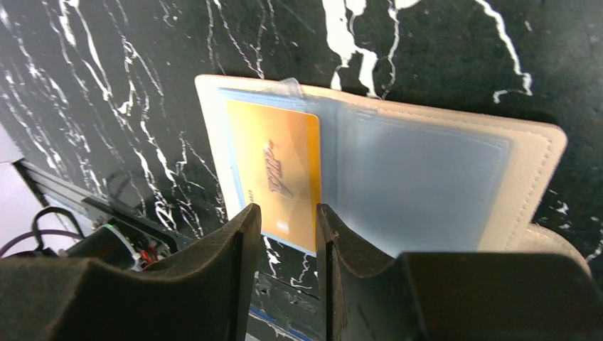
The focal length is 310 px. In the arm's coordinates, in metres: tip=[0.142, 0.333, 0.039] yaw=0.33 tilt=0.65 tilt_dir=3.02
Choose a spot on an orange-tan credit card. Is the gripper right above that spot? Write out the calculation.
Orange-tan credit card: pixel (275, 133)
Spot straight below the gripper: (303, 193)
Error right in the picture ≈ -0.016 m
Error up in the picture ≈ 0.030 m
Picture right, in the arm's axes = (cos(yaw), sin(yaw)) = (cos(0.33), sin(0.33)) = (0.946, 0.324)
Picture up, in the arm's axes = (-sin(yaw), cos(yaw)) = (-0.324, 0.946)
Move = error right × picture right + error up × picture up = -0.016 × (0.946, 0.324) + 0.030 × (-0.324, 0.946) = (-0.025, 0.023) m
New position = tip + move = (0.142, 0.333) + (-0.025, 0.023) = (0.117, 0.356) m
Distance to move = √((-0.025)² + 0.023²) = 0.034 m
Lined up (within 0.02 m)? 0.034 ≥ 0.02, so no
